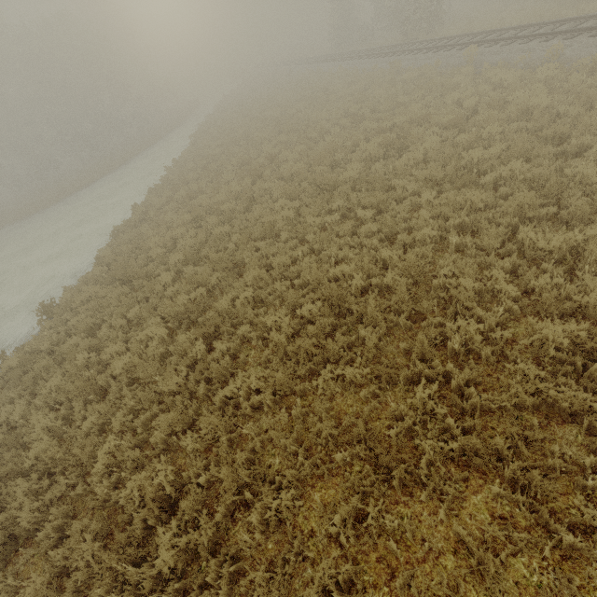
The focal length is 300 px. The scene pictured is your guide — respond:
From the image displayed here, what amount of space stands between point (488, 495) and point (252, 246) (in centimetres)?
820

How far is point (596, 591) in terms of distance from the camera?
2.99 metres

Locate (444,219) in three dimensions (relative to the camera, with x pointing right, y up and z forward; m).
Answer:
(3.75, 2.02, 7.66)

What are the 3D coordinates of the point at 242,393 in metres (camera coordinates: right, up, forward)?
(-1.07, -1.83, 5.78)

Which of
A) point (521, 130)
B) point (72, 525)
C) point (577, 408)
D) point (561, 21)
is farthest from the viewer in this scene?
point (561, 21)

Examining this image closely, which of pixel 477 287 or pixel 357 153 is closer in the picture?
pixel 477 287

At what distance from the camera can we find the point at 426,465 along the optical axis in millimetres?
4074

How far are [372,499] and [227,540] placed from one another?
2.30m

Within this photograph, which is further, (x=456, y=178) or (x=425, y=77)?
(x=425, y=77)

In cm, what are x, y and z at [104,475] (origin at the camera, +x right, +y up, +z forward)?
(-369, -336, 567)

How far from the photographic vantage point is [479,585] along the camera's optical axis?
3.28m

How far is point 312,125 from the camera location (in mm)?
17062

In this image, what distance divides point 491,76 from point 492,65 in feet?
6.45

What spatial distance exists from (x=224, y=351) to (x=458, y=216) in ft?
21.5

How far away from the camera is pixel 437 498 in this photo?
392 cm

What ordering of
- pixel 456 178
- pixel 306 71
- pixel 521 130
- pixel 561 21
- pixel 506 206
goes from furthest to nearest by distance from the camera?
pixel 306 71 > pixel 561 21 > pixel 521 130 > pixel 456 178 > pixel 506 206

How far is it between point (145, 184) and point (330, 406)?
25526mm

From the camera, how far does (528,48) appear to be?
515 inches

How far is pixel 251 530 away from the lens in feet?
14.4

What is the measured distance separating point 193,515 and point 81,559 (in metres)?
1.84

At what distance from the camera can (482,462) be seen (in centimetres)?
386

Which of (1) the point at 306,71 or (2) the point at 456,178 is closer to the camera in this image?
(2) the point at 456,178
